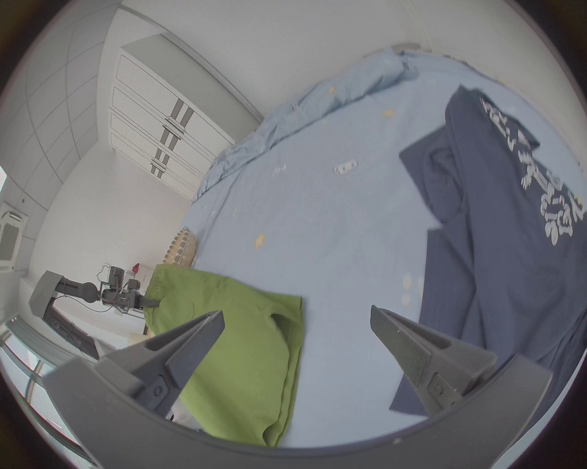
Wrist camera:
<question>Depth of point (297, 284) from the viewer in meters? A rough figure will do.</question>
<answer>0.23</answer>
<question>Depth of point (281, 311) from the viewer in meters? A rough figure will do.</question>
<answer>0.21</answer>
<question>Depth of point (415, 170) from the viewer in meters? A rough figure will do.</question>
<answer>0.19</answer>
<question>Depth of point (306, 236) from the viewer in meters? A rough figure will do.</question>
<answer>0.27</answer>
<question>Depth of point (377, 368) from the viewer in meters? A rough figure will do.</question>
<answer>0.12</answer>
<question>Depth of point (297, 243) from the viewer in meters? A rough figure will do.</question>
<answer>0.27</answer>
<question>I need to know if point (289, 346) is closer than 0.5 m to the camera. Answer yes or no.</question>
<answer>yes</answer>
